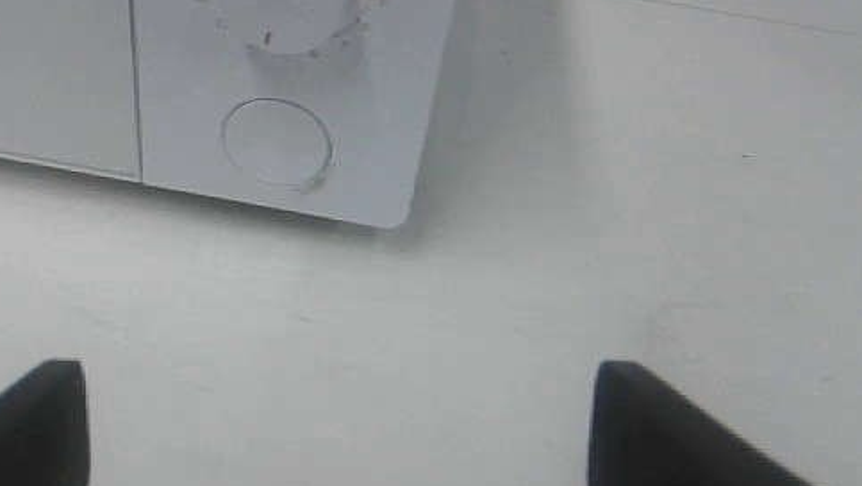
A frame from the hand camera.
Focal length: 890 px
(1) How wide must the gripper open to fit around the round button? No need to be exact.
Solution: 4 cm
